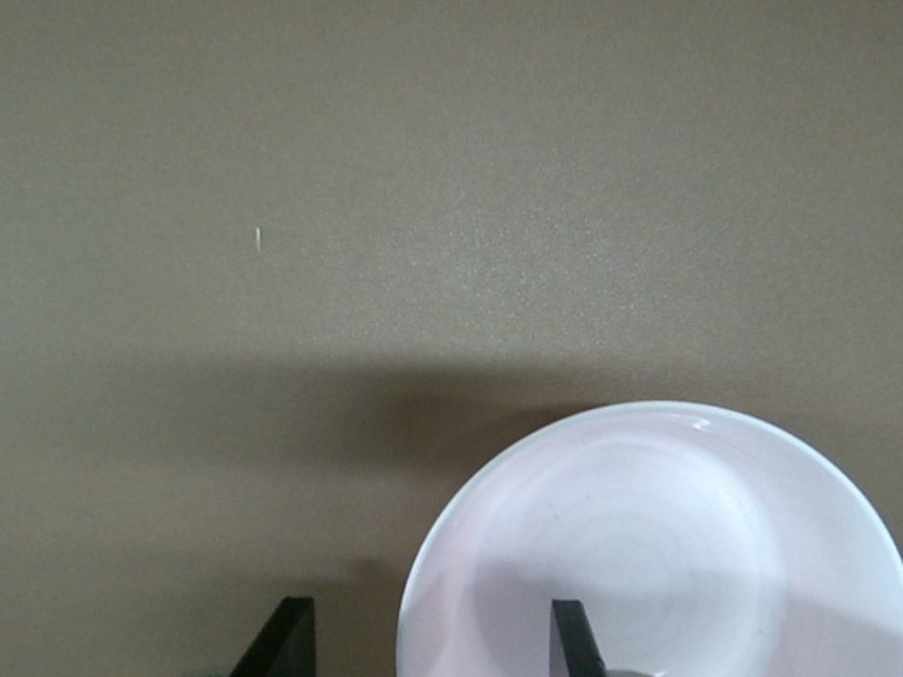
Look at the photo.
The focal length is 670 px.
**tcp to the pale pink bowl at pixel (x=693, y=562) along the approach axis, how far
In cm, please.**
3.1 centimeters

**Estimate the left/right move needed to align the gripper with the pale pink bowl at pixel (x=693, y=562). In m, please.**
Right by 0.074 meters

